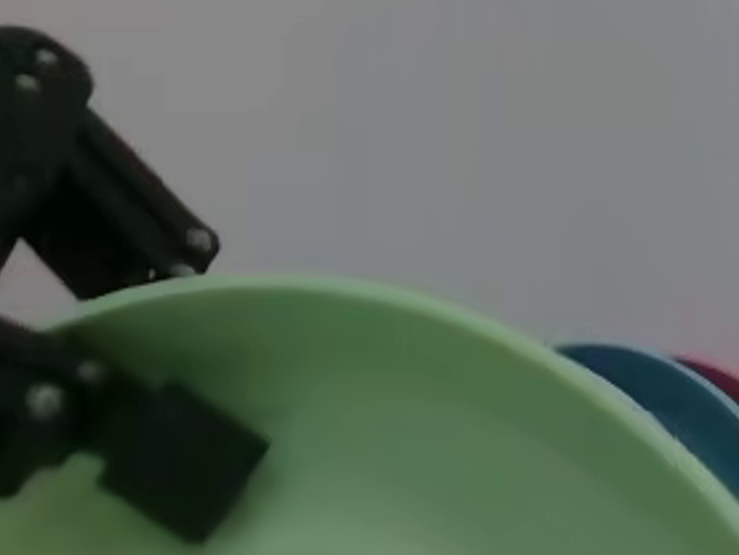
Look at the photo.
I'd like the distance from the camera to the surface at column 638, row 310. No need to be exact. It's 546 millimetres away.
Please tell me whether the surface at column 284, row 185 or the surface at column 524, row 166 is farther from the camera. the surface at column 284, row 185
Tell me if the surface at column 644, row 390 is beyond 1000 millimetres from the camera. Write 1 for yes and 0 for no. 0
